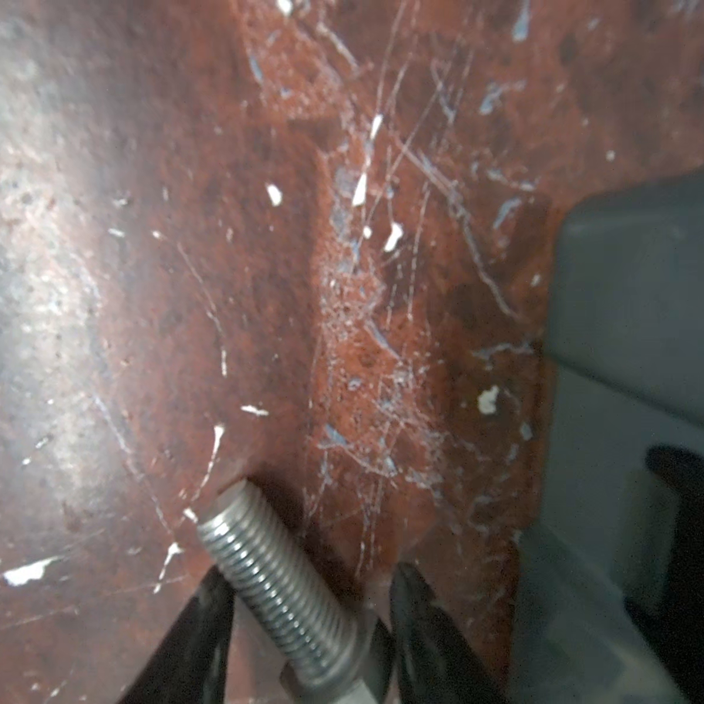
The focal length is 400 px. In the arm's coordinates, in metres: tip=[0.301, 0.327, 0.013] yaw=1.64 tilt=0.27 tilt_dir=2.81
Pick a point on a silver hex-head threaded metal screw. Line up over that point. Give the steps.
Silver hex-head threaded metal screw: pixel (335, 643)
Going straight down, the gripper lands at: (303, 581)
Error right in the picture ≈ 0.007 m
Error up in the picture ≈ -0.006 m
Picture right, in the arm's axes = (cos(yaw), sin(yaw)) = (cos(1.64), sin(1.64)) = (-0.069, 0.998)
Picture up, in the arm's axes = (-sin(yaw), cos(yaw)) = (-0.998, -0.069)
Move = error right × picture right + error up × picture up = 0.007 × (-0.069, 0.998) + (-0.006) × (-0.998, -0.069) = (0.006, 0.007) m
New position = tip + move = (0.301, 0.327) + (0.006, 0.007) = (0.307, 0.334) m
Length of the move = √(0.006² + 0.007²) = 0.009 m
Lined up before moving (within 0.02 m)? 0.009 < 0.02, so yes
